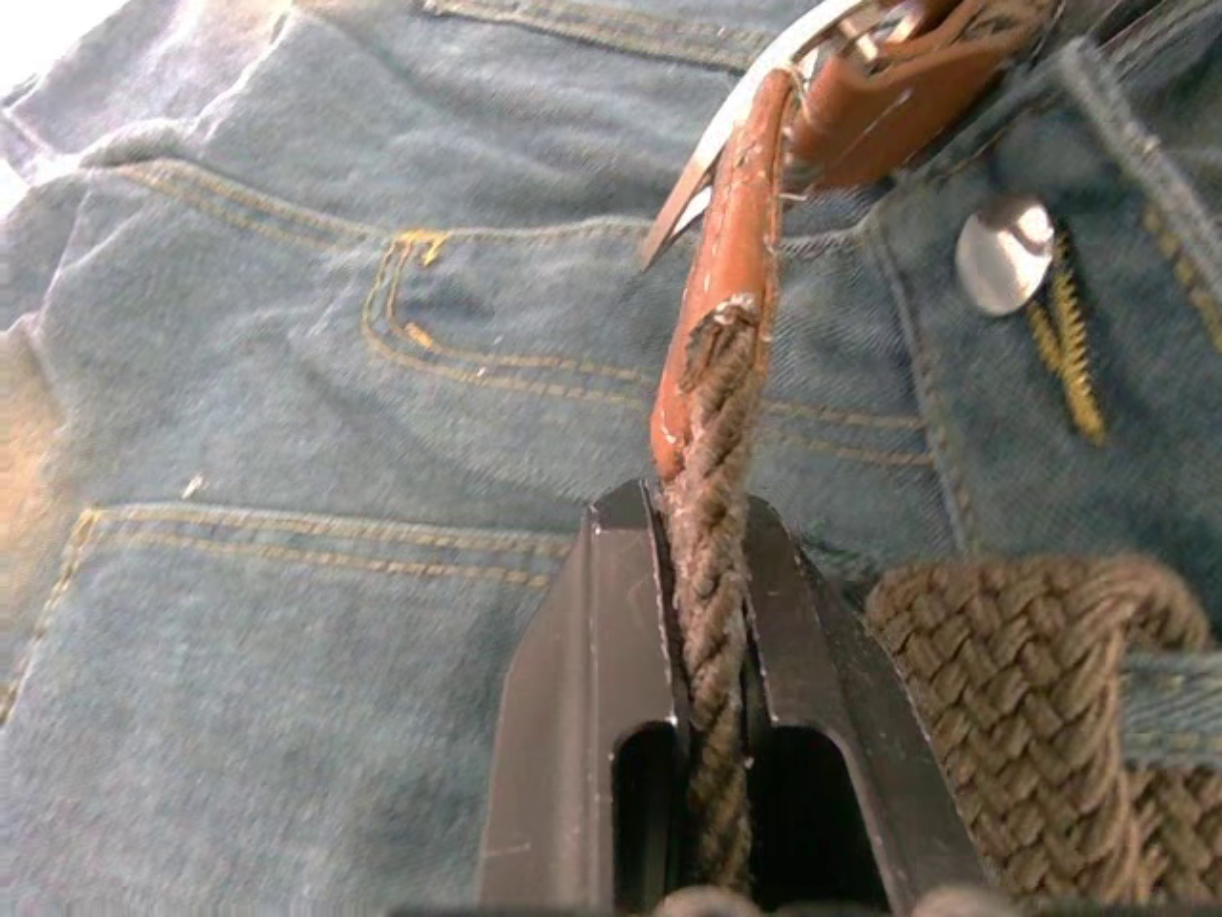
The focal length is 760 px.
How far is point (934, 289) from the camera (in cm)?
12.0
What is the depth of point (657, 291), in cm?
14.4
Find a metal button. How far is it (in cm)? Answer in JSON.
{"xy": [1003, 251], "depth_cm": 11.2}
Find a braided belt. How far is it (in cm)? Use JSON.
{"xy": [711, 440], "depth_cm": 6.8}
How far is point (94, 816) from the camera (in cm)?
14.4
